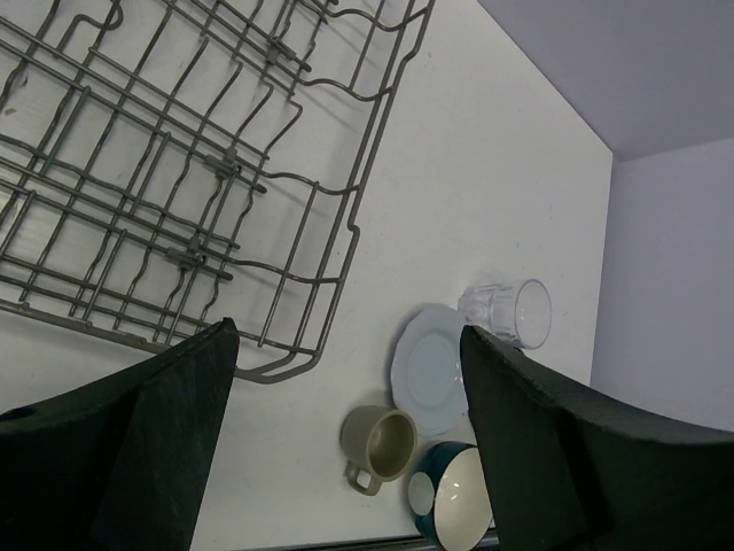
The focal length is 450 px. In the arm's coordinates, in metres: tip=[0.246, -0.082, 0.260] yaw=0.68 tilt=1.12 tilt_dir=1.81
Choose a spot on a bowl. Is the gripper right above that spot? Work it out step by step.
Bowl: at (447, 488)
Going straight down, the gripper lands at: (143, 316)
Error right in the picture ≈ 0.306 m
Error up in the picture ≈ -0.187 m
Picture right, in the arm's axes = (cos(yaw), sin(yaw)) = (cos(0.68), sin(0.68)) = (0.778, 0.629)
Picture up, in the arm's axes = (-sin(yaw), cos(yaw)) = (-0.629, 0.778)
Move = error right × picture right + error up × picture up = 0.306 × (0.778, 0.629) + (-0.187) × (-0.629, 0.778) = (0.356, 0.047) m
Target = tip + move = (0.246, -0.082) + (0.356, 0.047) = (0.602, -0.035) m
Length of the move = √(0.356² + 0.047²) = 0.359 m
Lined up (within 0.02 m)? 0.359 ≥ 0.02, so no
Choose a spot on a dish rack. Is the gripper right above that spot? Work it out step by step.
Dish rack: at (189, 142)
Going straight down, the gripper lands at: (143, 316)
Error right in the picture ≈ 0.029 m
Error up in the picture ≈ 0.141 m
Picture right, in the arm's axes = (cos(yaw), sin(yaw)) = (cos(0.68), sin(0.68)) = (0.778, 0.629)
Picture up, in the arm's axes = (-sin(yaw), cos(yaw)) = (-0.629, 0.778)
Move = error right × picture right + error up × picture up = 0.029 × (0.778, 0.629) + 0.141 × (-0.629, 0.778) = (-0.066, 0.128) m
Target = tip + move = (0.246, -0.082) + (-0.066, 0.128) = (0.180, 0.046) m
Length of the move = √((-0.066)² + 0.128²) = 0.144 m
Lined up (within 0.02 m)? 0.144 ≥ 0.02, so no
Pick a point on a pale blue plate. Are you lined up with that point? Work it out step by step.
Pale blue plate: at (427, 381)
Going straight down, the gripper lands at: (143, 316)
Error right in the picture ≈ 0.313 m
Error up in the picture ≈ -0.076 m
Picture right, in the arm's axes = (cos(yaw), sin(yaw)) = (cos(0.68), sin(0.68)) = (0.778, 0.629)
Picture up, in the arm's axes = (-sin(yaw), cos(yaw)) = (-0.629, 0.778)
Move = error right × picture right + error up × picture up = 0.313 × (0.778, 0.629) + (-0.076) × (-0.629, 0.778) = (0.291, 0.138) m
Target = tip + move = (0.246, -0.082) + (0.291, 0.138) = (0.537, 0.056) m
Length of the move = √(0.291² + 0.138²) = 0.322 m
Lined up (within 0.02 m)? 0.322 ≥ 0.02, so no
